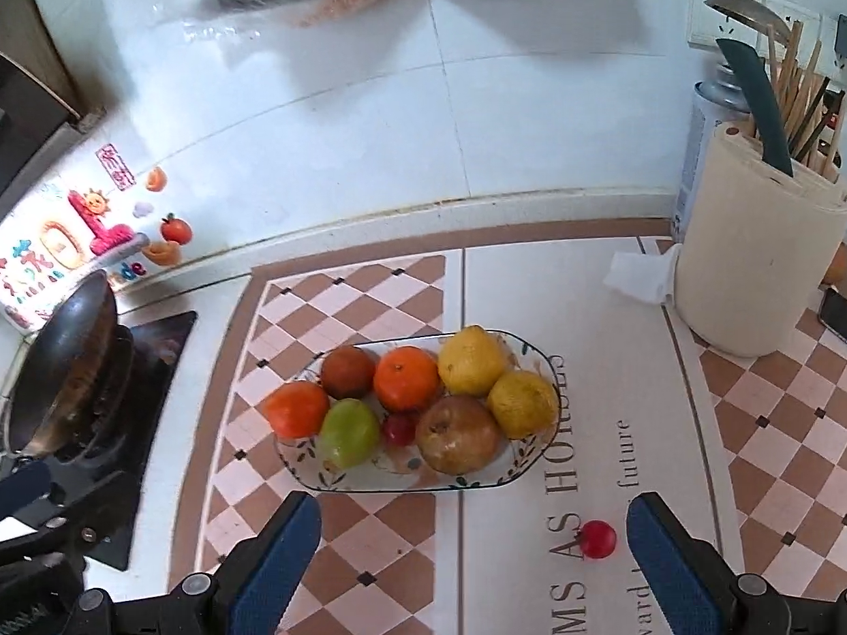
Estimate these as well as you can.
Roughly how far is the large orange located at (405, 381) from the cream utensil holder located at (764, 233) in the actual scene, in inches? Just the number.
13.1
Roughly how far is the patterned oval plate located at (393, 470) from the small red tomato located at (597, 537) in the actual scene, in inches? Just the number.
7.3
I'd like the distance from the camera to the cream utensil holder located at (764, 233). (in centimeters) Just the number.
26.3
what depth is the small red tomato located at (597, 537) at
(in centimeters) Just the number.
29.9
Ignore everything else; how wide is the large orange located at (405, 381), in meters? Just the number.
0.059
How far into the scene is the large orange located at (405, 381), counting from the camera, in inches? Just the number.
14.3
